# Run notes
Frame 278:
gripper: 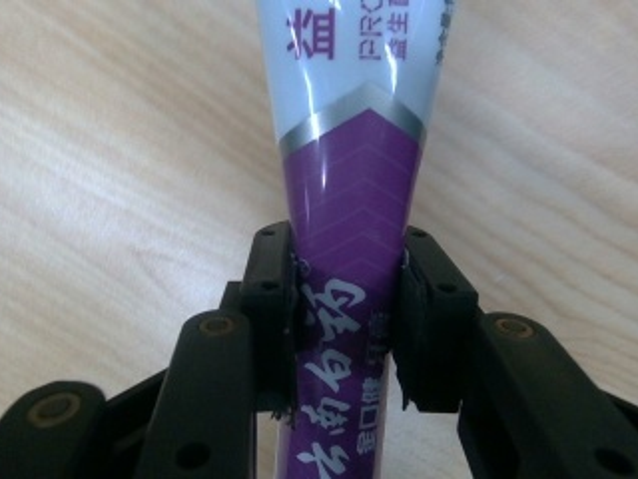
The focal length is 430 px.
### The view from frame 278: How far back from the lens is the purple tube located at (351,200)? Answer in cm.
7.9 centimetres

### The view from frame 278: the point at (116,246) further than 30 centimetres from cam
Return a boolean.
False

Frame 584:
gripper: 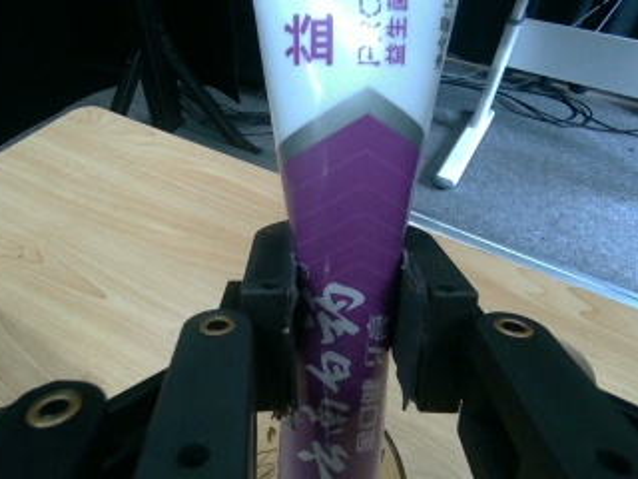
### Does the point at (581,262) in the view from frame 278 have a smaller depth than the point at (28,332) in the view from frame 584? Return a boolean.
True

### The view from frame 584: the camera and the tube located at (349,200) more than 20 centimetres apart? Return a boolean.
False

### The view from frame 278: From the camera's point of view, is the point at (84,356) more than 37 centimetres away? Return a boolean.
False

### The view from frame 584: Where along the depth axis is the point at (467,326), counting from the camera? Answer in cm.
7.6 centimetres

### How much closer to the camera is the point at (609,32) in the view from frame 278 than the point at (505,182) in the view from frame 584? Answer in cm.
125.2 centimetres

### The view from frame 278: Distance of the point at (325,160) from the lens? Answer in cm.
7.7 centimetres

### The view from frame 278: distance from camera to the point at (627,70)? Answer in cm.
15.2 centimetres

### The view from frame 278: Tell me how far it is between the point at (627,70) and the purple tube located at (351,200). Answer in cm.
13.3 centimetres

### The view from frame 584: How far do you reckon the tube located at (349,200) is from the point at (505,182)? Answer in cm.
145.7 centimetres

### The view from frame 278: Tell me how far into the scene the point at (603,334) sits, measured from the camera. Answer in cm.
16.5 centimetres

